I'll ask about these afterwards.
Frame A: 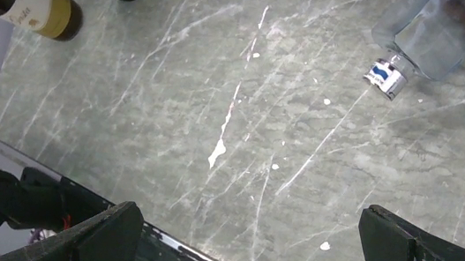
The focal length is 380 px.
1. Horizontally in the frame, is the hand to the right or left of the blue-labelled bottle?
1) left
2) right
1) left
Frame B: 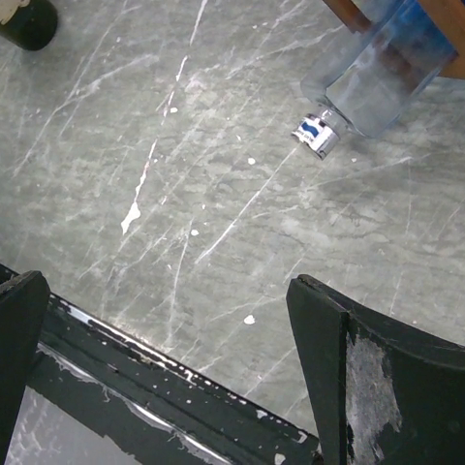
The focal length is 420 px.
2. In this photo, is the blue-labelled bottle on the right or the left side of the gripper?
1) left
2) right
2) right
